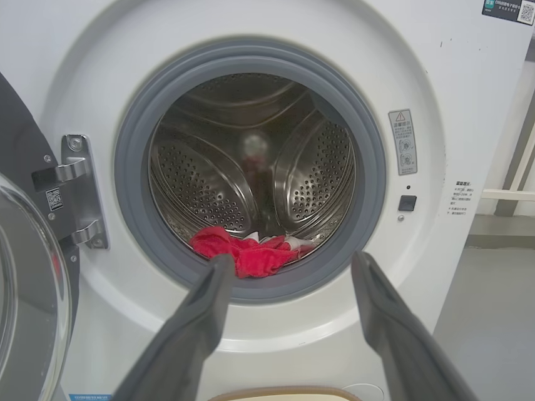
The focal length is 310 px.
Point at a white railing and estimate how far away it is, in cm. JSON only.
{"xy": [509, 194], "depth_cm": 148.0}
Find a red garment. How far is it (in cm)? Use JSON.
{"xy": [259, 258], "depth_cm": 47.8}
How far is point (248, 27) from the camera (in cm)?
30.5
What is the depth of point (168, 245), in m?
0.417
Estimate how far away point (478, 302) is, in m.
1.021
